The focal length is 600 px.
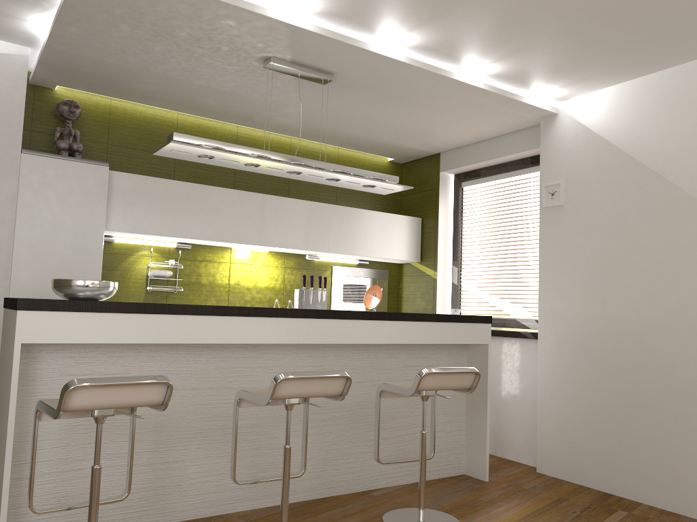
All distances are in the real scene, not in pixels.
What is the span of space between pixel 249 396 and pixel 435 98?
2593mm

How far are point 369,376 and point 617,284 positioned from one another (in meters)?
1.77

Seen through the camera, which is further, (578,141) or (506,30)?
(578,141)

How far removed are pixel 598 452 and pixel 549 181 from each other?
1955mm

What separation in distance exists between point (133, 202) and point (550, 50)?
2993mm

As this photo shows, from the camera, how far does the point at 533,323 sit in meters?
4.90

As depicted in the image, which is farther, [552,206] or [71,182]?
[552,206]

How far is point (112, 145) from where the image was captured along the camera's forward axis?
4613mm

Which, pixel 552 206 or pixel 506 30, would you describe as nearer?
pixel 506 30

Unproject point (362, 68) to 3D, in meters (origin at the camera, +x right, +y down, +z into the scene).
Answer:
(0.09, -1.22, 3.82)

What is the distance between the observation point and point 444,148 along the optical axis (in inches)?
220

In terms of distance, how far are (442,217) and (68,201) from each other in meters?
3.26

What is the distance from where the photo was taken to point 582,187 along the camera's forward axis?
14.1 feet

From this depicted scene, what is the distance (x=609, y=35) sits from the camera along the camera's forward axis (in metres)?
3.44

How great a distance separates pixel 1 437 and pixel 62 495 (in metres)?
0.40

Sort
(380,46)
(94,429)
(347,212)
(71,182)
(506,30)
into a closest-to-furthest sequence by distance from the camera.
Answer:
(94,429)
(506,30)
(380,46)
(71,182)
(347,212)

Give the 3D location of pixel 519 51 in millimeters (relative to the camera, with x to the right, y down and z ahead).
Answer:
(1048, -1282, 3697)

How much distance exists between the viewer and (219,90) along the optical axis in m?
4.31

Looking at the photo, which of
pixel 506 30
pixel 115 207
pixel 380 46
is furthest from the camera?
pixel 115 207

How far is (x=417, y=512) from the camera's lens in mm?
3412

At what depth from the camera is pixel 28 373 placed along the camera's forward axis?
9.18 feet

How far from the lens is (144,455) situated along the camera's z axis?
3075 mm

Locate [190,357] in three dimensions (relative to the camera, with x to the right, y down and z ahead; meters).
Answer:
(-0.85, 0.52, 3.23)
